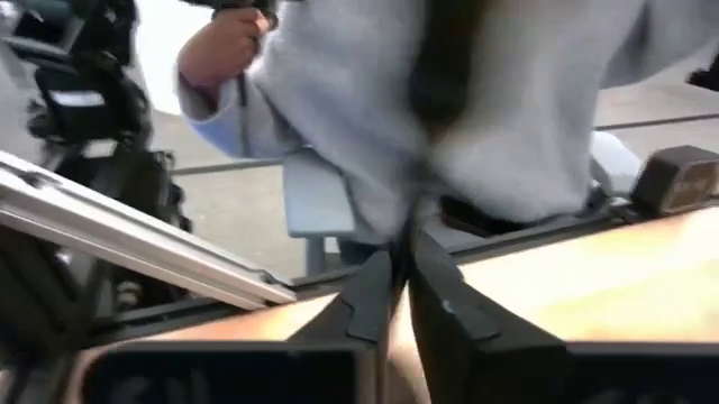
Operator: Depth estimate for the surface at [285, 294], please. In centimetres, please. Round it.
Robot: 22 cm, roughly.
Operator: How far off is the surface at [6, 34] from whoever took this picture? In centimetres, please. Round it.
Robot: Close to 29 cm.
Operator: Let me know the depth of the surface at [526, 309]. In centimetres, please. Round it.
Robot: It's about 24 cm away.
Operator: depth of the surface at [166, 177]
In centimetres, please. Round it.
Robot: It's 35 cm away.
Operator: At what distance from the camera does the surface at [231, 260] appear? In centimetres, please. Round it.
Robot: It's roughly 20 cm from the lens.
